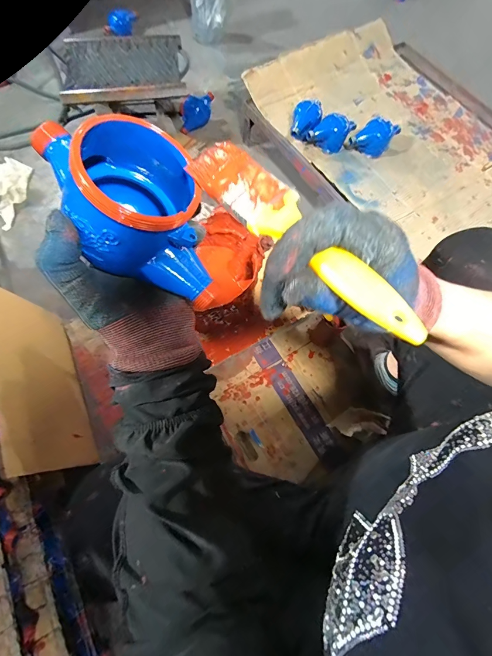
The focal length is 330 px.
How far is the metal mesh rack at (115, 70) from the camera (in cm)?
93.8
